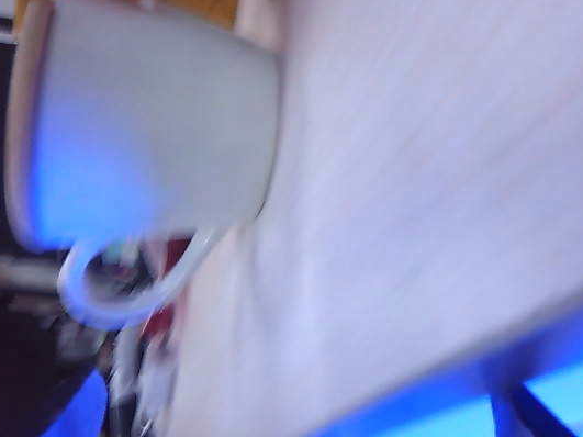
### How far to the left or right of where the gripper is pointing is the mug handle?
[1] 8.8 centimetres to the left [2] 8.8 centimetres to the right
1

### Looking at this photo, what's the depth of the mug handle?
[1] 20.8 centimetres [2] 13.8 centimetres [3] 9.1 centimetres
1

